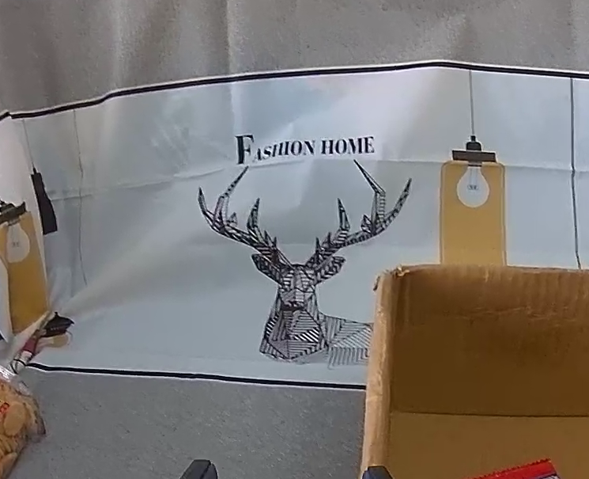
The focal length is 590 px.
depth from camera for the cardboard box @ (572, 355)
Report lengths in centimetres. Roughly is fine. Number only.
31
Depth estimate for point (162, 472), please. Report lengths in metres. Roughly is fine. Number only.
0.35
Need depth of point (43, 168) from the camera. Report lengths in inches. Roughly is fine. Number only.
22
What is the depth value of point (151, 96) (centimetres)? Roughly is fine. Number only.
54
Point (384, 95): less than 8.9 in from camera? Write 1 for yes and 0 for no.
0
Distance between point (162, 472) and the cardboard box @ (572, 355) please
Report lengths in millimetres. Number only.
263
